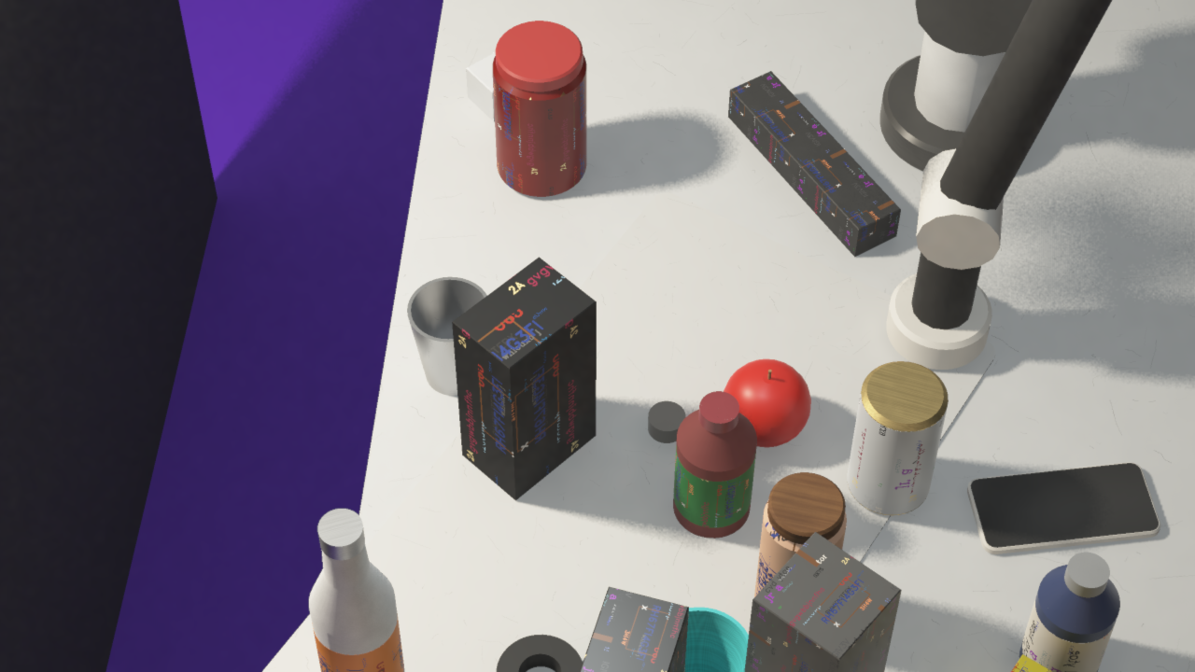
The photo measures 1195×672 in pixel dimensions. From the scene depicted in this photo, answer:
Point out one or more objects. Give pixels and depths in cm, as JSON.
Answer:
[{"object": "can", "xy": [896, 437], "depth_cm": 167.0}, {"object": "bottle", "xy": [353, 603], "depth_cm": 151.3}]

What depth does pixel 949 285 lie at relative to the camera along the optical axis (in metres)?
1.783

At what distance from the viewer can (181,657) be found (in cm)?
242.5

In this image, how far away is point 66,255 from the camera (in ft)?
7.116

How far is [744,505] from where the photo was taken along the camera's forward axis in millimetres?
1727

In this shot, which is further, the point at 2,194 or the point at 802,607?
the point at 2,194

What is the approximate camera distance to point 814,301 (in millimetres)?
1892

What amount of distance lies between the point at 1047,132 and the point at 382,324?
0.981m

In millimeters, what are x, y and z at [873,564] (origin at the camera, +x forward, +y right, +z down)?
(1732, 215, 178)

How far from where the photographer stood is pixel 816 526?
1582 millimetres

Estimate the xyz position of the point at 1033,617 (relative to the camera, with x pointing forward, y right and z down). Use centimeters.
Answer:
(162.6, 31.9, 20.6)

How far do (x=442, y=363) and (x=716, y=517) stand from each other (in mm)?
256

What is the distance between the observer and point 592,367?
172.5 cm

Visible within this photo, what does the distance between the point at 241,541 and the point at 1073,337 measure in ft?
3.468

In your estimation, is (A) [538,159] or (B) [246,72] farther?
(B) [246,72]

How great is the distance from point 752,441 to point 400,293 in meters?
0.377

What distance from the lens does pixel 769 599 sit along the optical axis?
1485 millimetres

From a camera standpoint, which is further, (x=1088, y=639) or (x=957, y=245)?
(x=957, y=245)
